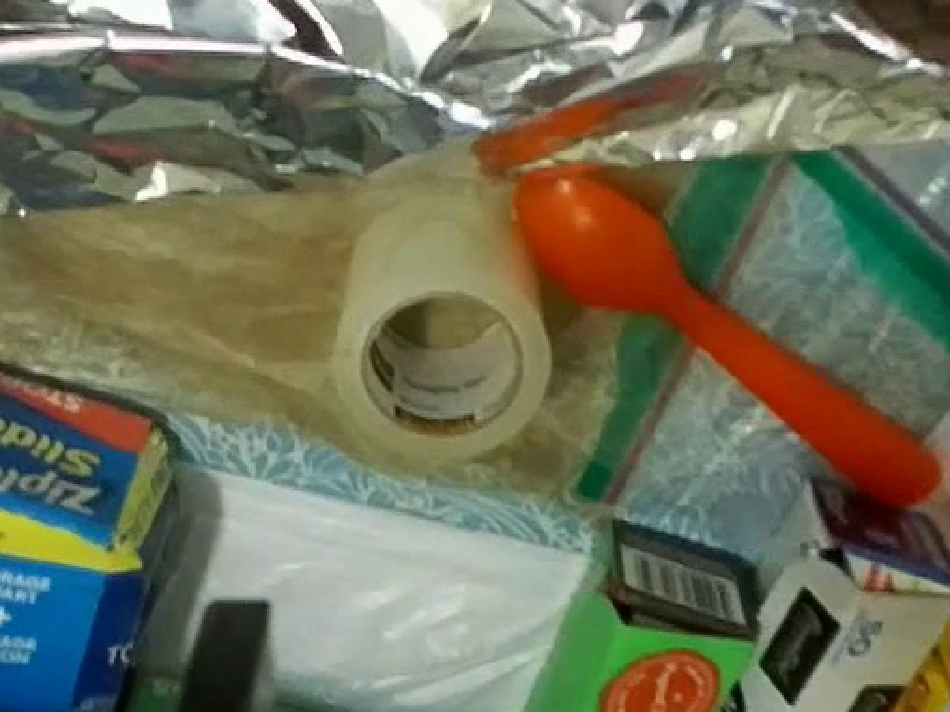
1. need width of the tape roll
About 5.4 cm.
2. What's the distance from my viewpoint to the tape roll?
About 38.5 cm.
3. What is the Euclidean distance between the tape roll at (436, 339) and the orange spoon at (603, 249)?
About 5.2 cm.
